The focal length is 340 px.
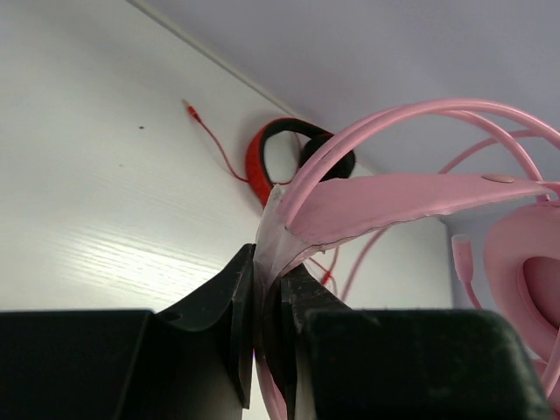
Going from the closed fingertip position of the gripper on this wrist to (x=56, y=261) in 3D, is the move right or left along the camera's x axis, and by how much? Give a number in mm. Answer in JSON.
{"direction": "left", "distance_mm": 206}

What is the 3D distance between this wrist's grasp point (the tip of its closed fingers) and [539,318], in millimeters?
163

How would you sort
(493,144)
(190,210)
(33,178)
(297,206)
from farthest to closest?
(493,144) → (190,210) → (33,178) → (297,206)

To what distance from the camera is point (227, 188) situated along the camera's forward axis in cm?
46.9

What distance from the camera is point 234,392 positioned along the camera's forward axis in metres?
0.084

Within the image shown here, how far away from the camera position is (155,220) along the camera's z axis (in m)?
0.390

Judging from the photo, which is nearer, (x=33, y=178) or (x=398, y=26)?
(x=33, y=178)

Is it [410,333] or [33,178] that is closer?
[410,333]

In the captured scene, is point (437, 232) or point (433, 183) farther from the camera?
point (437, 232)

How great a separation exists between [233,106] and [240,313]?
470 millimetres

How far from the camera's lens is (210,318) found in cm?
7.3

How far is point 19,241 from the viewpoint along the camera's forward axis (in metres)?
0.303

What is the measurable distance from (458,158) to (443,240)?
284 mm

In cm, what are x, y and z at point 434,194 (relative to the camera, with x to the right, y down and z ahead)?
(6.1, -0.8, 13.6)

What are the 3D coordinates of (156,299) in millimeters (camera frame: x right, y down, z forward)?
(-137, 92, 370)

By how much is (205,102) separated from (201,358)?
47.1 cm

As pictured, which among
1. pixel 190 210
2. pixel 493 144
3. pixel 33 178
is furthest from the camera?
pixel 493 144

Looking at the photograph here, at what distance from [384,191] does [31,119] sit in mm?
356

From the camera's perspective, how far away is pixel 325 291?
0.093 m

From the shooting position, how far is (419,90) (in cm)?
54.0

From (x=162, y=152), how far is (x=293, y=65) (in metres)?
0.249

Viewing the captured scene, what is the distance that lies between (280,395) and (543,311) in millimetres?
166

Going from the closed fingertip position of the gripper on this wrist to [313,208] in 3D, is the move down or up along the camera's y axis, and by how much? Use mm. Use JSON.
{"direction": "up", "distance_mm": 19}

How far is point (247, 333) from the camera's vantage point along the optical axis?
10.1 centimetres

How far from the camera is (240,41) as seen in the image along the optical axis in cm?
49.5

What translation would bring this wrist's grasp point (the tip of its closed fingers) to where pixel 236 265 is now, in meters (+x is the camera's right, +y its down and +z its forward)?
(-0.010, 0.001, -0.032)

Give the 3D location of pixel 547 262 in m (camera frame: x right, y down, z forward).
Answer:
(0.134, 0.024, 0.171)
